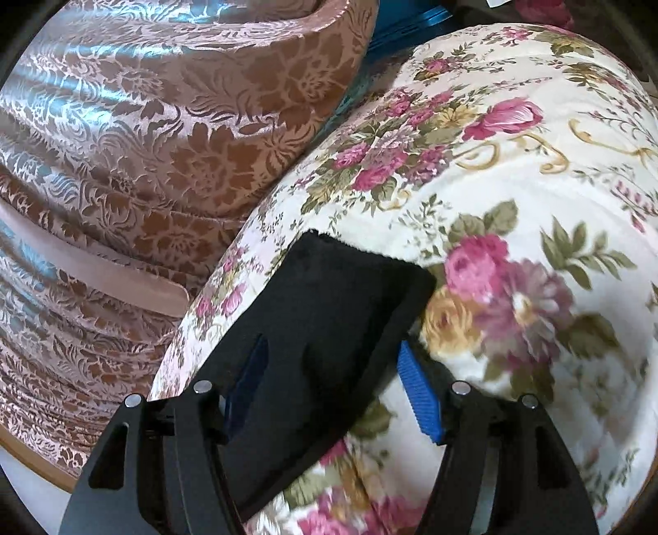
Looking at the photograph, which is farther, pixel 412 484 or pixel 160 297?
pixel 160 297

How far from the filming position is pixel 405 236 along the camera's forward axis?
0.514ft

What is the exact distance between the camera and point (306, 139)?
1.365 ft

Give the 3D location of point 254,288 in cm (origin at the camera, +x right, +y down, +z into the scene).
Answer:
(-9.3, 1.6, 30.8)

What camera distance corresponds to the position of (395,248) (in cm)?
16.0

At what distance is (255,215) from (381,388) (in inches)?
17.86

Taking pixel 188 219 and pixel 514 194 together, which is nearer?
pixel 514 194

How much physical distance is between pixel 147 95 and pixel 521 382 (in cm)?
55.6

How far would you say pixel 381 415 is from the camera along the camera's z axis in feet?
0.337

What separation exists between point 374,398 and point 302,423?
39 mm

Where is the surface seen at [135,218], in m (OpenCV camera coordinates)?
(-0.400, -0.119, 0.402)

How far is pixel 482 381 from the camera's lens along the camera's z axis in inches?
2.95

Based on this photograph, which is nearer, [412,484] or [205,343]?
[412,484]

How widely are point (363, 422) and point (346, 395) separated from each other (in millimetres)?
16

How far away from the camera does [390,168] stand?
0.715 feet

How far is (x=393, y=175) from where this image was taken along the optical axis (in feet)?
0.678

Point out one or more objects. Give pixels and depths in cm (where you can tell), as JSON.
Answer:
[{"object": "pants", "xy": [329, 312]}, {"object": "bedspread", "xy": [513, 205], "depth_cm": 9.6}]

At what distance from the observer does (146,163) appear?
35.2cm
